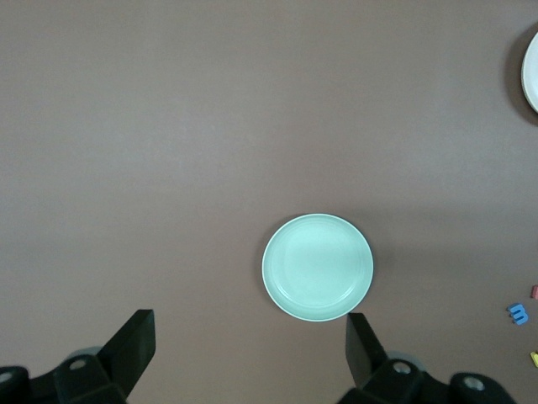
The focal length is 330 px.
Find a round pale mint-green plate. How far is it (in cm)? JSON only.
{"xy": [318, 261], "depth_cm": 60.5}
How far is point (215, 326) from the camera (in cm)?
62.5
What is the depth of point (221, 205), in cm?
60.3
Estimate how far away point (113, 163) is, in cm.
59.7
